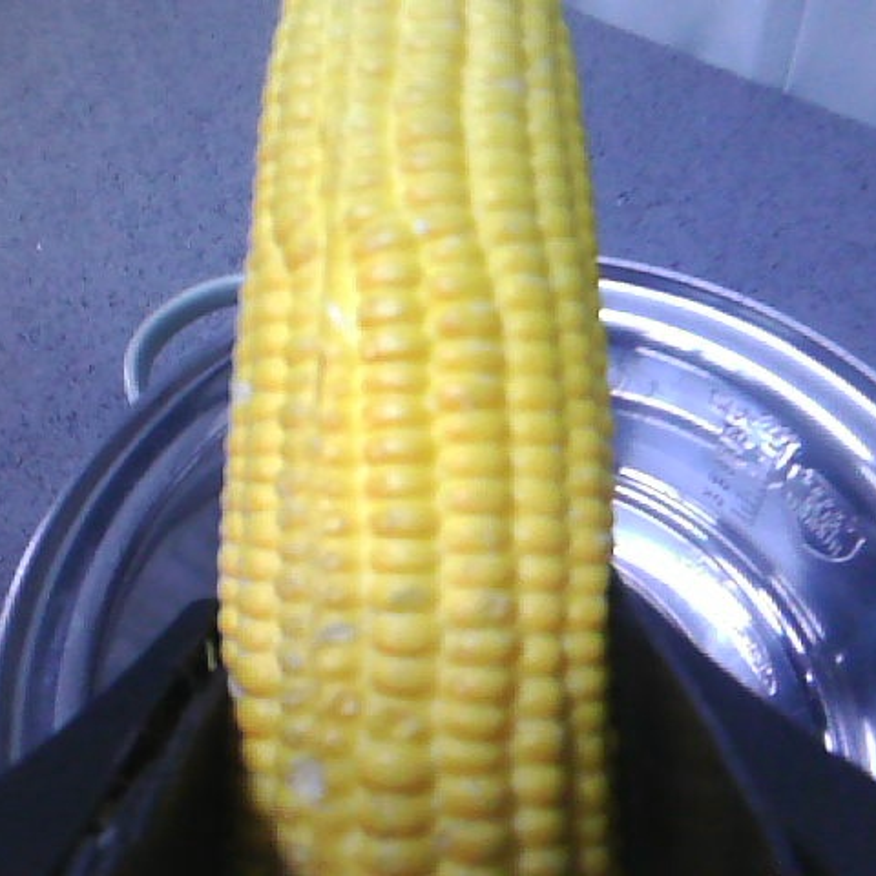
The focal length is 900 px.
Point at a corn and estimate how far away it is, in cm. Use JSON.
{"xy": [420, 488], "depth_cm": 9.0}
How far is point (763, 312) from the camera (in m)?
0.248
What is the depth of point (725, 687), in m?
0.084
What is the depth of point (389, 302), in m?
0.093
